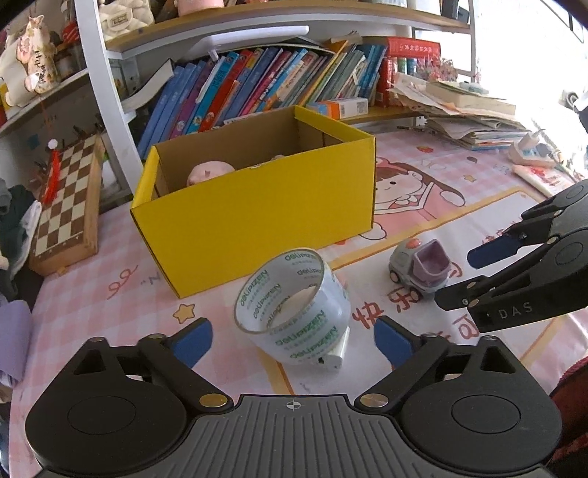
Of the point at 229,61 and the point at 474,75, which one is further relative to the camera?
the point at 474,75

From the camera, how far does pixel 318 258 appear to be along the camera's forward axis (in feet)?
0.662

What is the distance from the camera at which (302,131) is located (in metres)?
0.404

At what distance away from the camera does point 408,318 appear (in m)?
0.230

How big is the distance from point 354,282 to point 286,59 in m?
0.521

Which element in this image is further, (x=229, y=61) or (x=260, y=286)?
(x=229, y=61)

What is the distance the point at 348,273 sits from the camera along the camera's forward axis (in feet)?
0.921

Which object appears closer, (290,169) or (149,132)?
(290,169)

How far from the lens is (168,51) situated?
52.7 centimetres

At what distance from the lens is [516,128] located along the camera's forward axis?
0.446 meters

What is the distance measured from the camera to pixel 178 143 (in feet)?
1.196

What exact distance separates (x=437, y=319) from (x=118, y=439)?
0.820 ft

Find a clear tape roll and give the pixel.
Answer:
[292, 307]

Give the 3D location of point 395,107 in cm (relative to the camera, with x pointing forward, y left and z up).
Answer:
(63.1, -27.1, 39.3)

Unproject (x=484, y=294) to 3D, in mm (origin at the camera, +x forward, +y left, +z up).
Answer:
(126, -106, -23)

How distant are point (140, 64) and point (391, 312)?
32.03 inches

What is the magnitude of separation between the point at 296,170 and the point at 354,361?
0.171 meters

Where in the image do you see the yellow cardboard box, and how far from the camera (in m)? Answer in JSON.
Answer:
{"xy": [257, 216], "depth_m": 0.252}

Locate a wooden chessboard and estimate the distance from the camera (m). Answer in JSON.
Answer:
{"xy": [67, 210], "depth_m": 0.348}

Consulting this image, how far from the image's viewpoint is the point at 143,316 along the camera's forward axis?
0.871 ft
